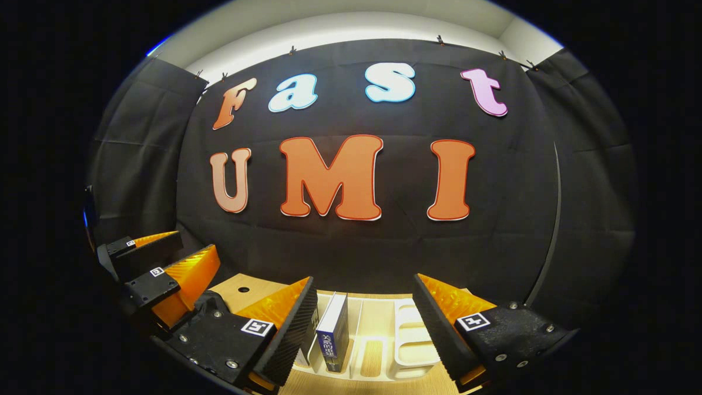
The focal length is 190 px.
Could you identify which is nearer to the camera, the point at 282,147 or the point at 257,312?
the point at 257,312

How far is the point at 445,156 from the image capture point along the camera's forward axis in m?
0.516

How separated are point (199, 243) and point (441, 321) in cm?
122.7

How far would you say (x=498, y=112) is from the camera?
45.1cm

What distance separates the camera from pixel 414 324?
0.984 ft

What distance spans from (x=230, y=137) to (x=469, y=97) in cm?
96.9

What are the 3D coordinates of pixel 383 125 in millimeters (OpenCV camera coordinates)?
(99, -255, 545)

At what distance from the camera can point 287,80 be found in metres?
0.602

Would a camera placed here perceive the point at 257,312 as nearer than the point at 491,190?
Yes

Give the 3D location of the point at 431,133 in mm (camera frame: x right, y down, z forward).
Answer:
(246, -227, 516)

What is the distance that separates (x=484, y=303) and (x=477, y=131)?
2.013 feet

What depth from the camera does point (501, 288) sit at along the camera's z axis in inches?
21.35

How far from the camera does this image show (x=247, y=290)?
651 mm

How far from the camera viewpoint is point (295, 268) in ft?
2.334

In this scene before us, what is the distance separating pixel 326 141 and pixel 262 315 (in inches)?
22.96

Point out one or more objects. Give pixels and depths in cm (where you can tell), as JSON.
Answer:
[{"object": "blue book", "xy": [333, 332], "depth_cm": 22.2}, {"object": "wooden table", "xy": [238, 290], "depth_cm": 63.2}, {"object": "white rack", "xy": [412, 343]}]

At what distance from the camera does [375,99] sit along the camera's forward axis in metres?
0.540
